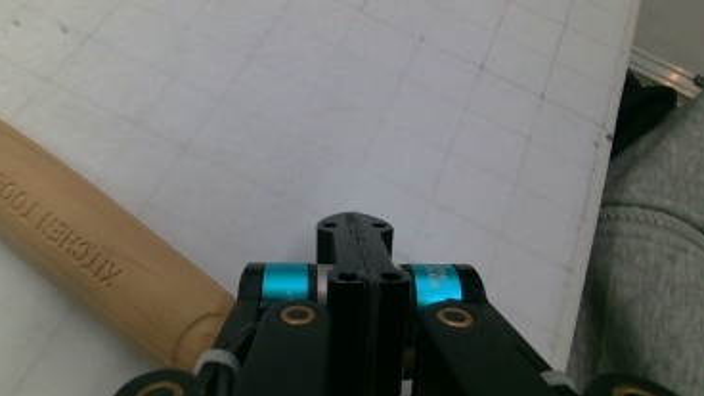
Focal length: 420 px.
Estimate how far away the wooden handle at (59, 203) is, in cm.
8.7
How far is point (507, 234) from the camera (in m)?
0.127
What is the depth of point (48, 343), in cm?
10.1
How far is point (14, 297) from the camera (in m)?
0.098
